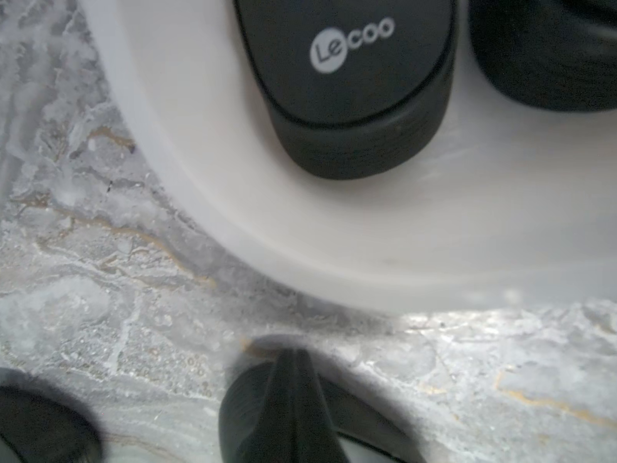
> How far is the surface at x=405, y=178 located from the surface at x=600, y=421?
about 11.9cm
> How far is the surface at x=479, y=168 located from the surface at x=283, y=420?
about 9.8cm
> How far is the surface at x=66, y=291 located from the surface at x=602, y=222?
about 23.9cm
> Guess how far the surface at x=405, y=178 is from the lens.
about 9.9cm
